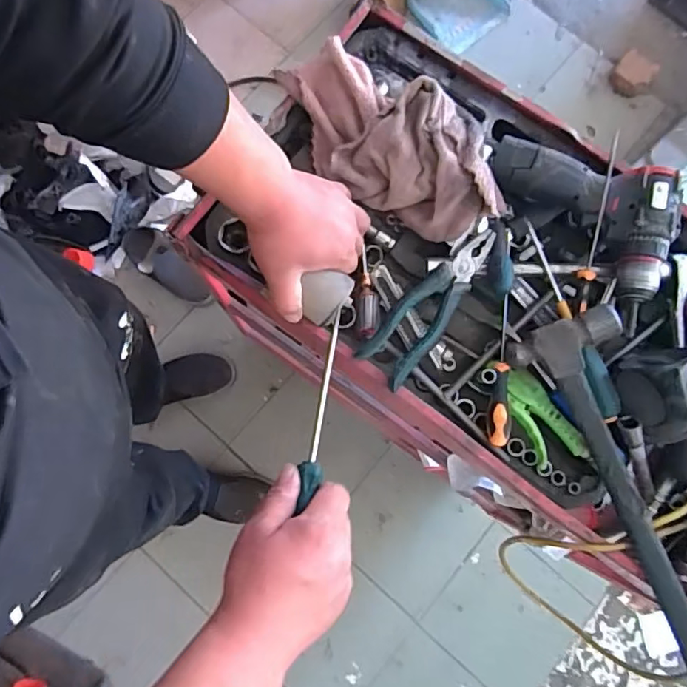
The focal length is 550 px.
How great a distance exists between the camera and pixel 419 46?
0.647m

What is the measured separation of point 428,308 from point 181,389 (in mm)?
850

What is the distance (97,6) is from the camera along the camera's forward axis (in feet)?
0.907

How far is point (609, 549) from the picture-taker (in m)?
0.570

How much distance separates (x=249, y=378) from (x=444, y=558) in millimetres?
634

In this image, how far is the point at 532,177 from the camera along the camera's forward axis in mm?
584

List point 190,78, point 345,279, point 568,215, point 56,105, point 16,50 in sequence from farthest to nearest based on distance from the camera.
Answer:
point 568,215
point 345,279
point 190,78
point 56,105
point 16,50

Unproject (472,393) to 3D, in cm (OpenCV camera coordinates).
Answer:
(14.2, 5.4, 61.8)

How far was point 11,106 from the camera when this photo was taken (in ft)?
1.036

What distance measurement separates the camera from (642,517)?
1.810 ft

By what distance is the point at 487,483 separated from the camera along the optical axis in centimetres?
80.9

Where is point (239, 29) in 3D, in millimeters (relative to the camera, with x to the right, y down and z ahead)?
(-291, -885, 1488)

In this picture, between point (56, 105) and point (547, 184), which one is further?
point (547, 184)

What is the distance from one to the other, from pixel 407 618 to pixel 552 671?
1.123 ft

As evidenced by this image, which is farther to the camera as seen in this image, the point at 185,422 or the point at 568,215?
the point at 185,422

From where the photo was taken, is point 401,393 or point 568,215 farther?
point 568,215

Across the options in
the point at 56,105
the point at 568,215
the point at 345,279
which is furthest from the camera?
the point at 568,215

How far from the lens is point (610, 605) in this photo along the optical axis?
4.409 feet

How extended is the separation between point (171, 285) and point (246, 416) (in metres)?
0.377

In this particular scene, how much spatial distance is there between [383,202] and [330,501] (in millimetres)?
331

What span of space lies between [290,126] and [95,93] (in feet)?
1.125

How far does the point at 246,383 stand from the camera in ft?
4.482

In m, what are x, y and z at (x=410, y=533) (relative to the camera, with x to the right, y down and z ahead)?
(0.157, 0.449, 1.339)
